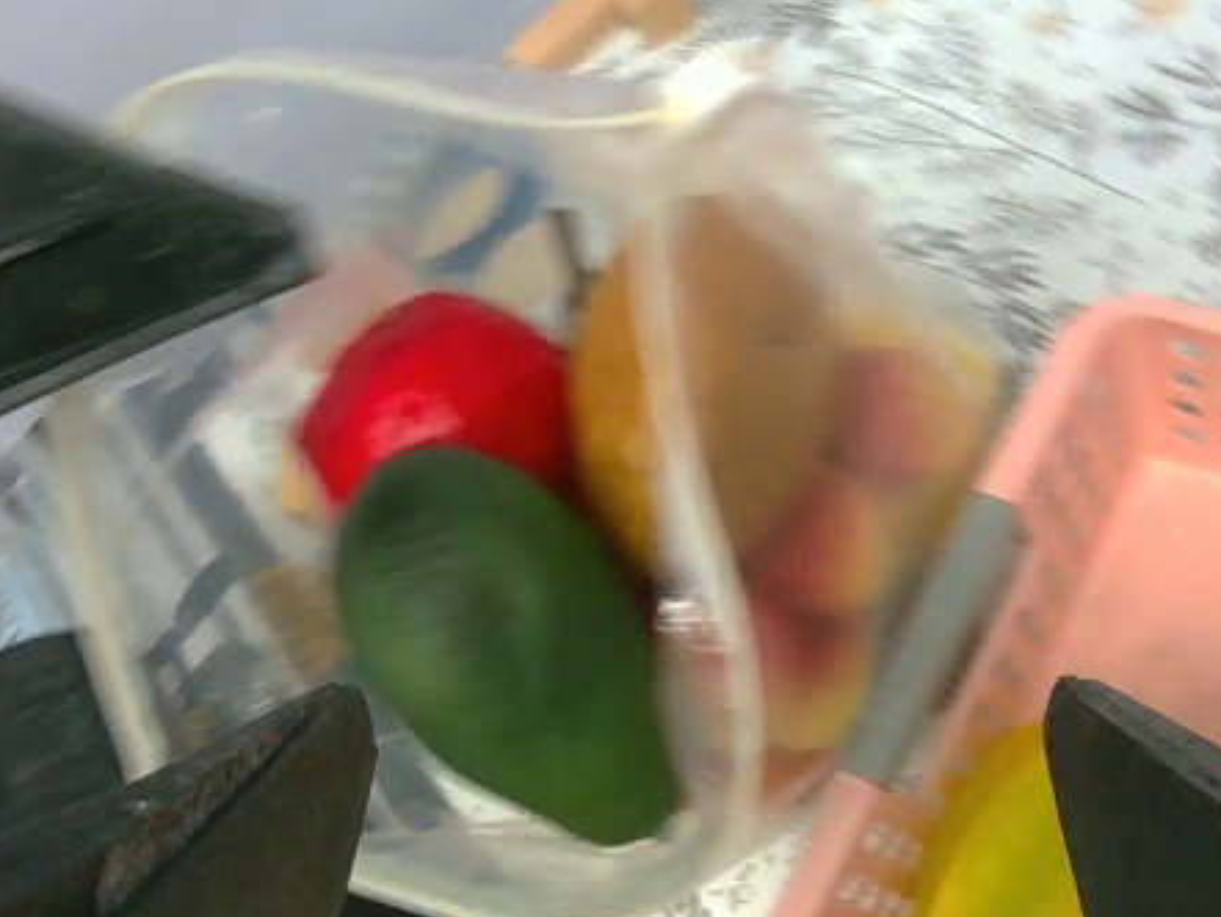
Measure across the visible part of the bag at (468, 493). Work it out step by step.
Real size ≈ 20.7 cm
Endpoints: (56, 493), (962, 493)
Size in the image = 962 − 56 = 906 px
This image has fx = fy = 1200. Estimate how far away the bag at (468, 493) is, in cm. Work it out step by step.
Distance = focal length × real size ÷ size in the image = 1200 × 20.7 ÷ 906 = 27.4 cm
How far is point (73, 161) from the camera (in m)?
0.208
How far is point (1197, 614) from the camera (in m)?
0.355
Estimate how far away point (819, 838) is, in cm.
29.5
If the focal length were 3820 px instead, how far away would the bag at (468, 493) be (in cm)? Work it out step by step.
Distance = focal length × real size ÷ size in the image = 3820 × 20.7 ÷ 906 = 87.3 cm
